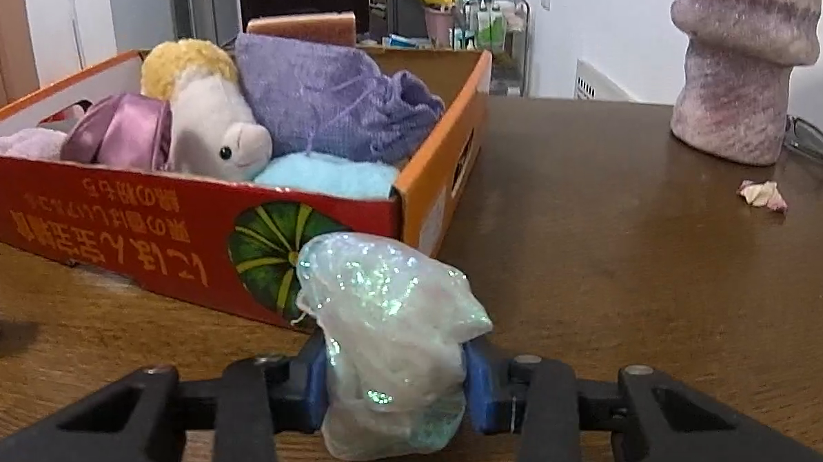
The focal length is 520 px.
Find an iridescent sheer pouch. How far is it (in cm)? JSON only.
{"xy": [390, 324], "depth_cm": 11.6}
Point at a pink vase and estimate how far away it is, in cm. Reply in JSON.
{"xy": [748, 21], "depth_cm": 29.2}
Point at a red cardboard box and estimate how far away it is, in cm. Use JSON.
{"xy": [135, 228], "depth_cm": 20.3}
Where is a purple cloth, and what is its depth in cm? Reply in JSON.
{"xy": [328, 104], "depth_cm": 28.2}
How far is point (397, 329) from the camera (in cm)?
11.5
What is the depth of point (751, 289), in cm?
22.1
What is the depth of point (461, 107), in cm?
23.6
